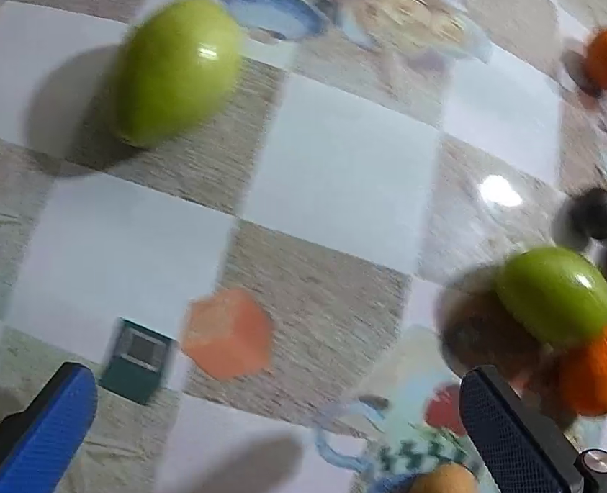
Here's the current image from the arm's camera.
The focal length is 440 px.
Prompt: At what distance from the camera does the spot at pixel (423,141) appear?
Response: Along the camera's viewing axis, the spot at pixel (423,141) is 6.7 inches out.

Prompt: How far is it from the spot at pixel (568,304) over to the spot at pixel (176,195)?
Response: The distance from the spot at pixel (568,304) to the spot at pixel (176,195) is 5.8 inches.

Prompt: Could you estimate how far the spot at pixel (109,47) is from the camera?
Response: From the lens, the spot at pixel (109,47) is about 5.8 inches away.

Prompt: How far is the spot at pixel (176,195) from where the picture was taken?
Response: From where the picture was taken, the spot at pixel (176,195) is about 5.8 inches away.

Prompt: From this vantage point, how far off is the spot at pixel (568,304)?
Response: The distance between the lens and the spot at pixel (568,304) is 5.6 inches.

Prompt: Along the viewing direction, how far away is the spot at pixel (503,327)?
Response: The picture puts the spot at pixel (503,327) at a depth of 6.6 inches.

Prompt: Depth difference? the spot at pixel (118,353) vs. the spot at pixel (561,437).
Response: The camera's distance to the spot at pixel (118,353) is greater than its distance to the spot at pixel (561,437) by 2.3 inches.

